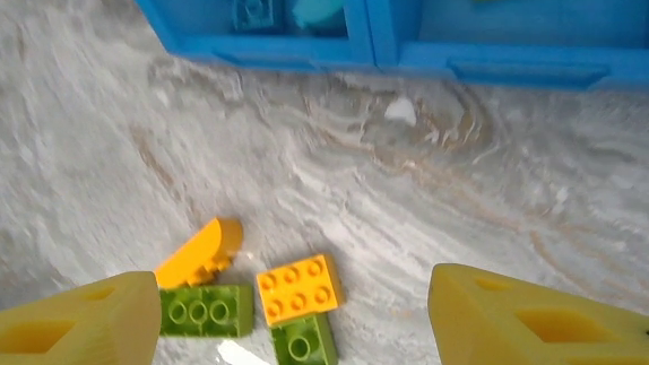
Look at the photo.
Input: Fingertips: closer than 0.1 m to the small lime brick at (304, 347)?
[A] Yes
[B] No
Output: [B] No
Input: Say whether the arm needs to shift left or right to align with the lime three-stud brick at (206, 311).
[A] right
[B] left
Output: [B] left
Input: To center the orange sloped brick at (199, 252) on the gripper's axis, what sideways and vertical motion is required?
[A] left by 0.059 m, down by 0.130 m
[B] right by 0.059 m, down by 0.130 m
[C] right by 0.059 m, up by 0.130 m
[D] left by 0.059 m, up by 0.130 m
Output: [A] left by 0.059 m, down by 0.130 m
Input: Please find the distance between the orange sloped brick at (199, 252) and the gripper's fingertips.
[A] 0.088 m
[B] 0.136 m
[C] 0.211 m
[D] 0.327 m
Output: [C] 0.211 m
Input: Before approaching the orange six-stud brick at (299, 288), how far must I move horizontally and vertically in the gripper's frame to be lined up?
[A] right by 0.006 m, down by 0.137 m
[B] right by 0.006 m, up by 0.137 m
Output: [A] right by 0.006 m, down by 0.137 m
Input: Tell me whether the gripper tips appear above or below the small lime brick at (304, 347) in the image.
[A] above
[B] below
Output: [A] above
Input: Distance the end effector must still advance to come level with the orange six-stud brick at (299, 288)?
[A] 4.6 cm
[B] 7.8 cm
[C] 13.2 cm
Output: [C] 13.2 cm
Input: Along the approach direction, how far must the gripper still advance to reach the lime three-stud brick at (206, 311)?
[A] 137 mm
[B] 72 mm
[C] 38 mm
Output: [A] 137 mm
